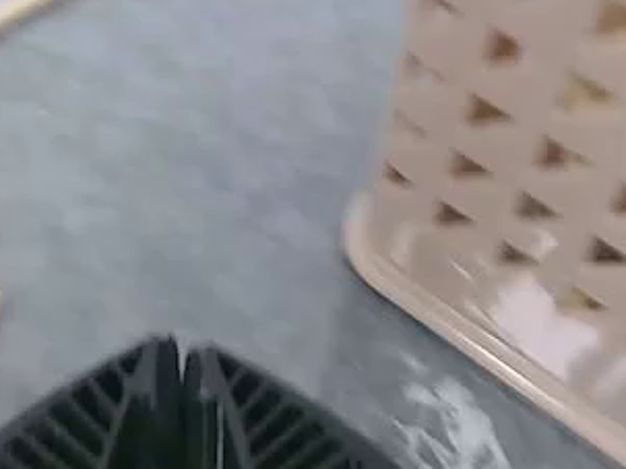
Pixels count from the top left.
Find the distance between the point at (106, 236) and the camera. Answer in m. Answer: 0.224 m
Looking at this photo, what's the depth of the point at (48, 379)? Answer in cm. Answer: 20.2 cm
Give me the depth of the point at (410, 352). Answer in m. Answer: 0.218 m
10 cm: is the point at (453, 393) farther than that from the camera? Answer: Yes
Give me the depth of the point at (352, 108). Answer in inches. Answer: 10.2 in
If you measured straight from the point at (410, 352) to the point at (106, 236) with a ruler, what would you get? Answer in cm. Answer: 7.7 cm
